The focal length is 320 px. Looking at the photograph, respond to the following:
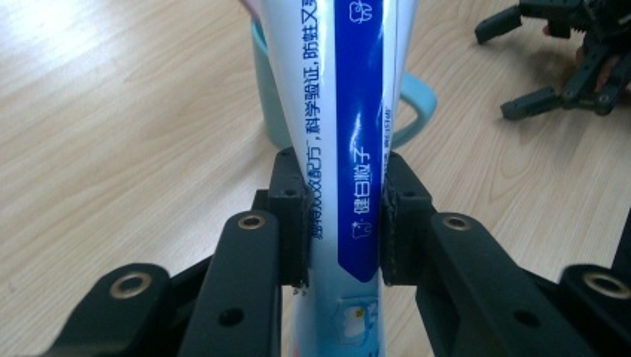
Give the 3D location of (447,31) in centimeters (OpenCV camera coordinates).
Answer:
(13.8, -15.4, 33.7)

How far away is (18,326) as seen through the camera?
18.5 cm

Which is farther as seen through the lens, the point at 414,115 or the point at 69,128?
the point at 414,115

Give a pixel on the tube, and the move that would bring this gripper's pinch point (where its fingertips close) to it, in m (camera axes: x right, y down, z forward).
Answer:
(350, 112), offset (-0.002, -0.018, -0.035)

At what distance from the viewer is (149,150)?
0.239 meters

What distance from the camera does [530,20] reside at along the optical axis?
36.5 centimetres

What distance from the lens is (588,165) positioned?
0.289m

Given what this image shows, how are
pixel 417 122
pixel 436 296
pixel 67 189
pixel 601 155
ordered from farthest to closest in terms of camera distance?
pixel 601 155
pixel 67 189
pixel 417 122
pixel 436 296

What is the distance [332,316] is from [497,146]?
10.13 inches

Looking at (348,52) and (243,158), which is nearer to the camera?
(348,52)

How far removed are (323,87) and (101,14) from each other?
12.34 inches

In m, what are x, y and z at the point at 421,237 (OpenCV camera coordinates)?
(0.026, 0.015, 0.080)

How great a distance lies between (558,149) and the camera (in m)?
0.292

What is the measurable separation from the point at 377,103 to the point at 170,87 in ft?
0.781

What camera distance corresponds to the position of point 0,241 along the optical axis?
0.662ft

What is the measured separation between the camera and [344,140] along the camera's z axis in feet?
0.257

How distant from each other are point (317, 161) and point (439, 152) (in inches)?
8.64

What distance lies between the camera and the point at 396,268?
0.082m
